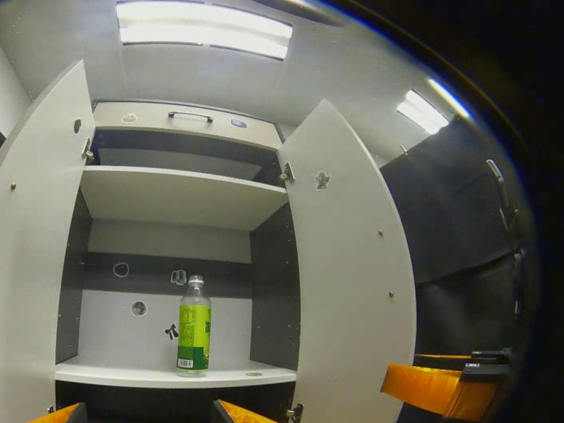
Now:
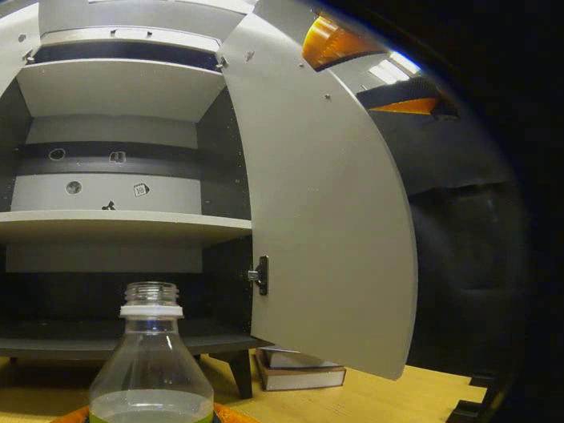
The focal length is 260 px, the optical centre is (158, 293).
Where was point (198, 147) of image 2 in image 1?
[251, 262]
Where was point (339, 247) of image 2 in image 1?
[352, 419]
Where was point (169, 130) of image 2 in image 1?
[225, 243]
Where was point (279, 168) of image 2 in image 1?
[329, 339]
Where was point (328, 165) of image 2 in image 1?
[365, 359]
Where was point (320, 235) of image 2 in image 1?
[343, 405]
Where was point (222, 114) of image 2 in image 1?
[281, 243]
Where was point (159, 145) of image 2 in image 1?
[217, 262]
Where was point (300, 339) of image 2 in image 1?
out of view
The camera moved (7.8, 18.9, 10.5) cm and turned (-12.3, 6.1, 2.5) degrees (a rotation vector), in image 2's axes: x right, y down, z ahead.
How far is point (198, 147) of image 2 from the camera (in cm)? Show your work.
In image 1: (251, 262)
Lens distortion: too large to triangulate
Depth ≈ 59.6 cm
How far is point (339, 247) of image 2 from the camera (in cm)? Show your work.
In image 1: (352, 419)
Lens distortion: too large to triangulate
Depth ≈ 21.4 cm
